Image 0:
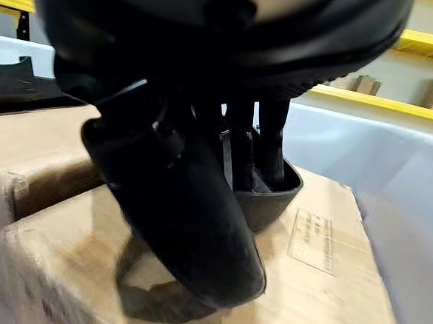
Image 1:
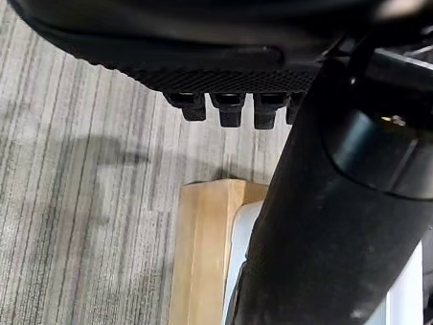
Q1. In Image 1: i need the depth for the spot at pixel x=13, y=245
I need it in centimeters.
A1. 50 centimeters.

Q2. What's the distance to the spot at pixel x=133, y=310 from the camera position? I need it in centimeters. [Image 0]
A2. 9 centimeters.

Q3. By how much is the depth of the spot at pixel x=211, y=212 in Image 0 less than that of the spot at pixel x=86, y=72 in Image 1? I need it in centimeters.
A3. 51 centimeters.

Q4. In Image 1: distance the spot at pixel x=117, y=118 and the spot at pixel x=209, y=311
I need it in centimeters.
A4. 40 centimeters.

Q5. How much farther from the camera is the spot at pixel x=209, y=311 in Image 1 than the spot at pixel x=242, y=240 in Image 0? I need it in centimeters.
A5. 45 centimeters.

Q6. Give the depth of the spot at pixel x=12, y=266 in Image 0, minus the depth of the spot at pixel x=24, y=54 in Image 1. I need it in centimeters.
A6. -43 centimeters.

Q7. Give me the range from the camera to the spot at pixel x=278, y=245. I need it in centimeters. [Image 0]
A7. 14 centimeters.

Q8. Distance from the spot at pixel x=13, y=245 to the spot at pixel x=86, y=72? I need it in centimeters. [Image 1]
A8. 32 centimeters.

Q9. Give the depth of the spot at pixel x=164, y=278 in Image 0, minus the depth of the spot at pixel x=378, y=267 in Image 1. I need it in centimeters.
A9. 4 centimeters.

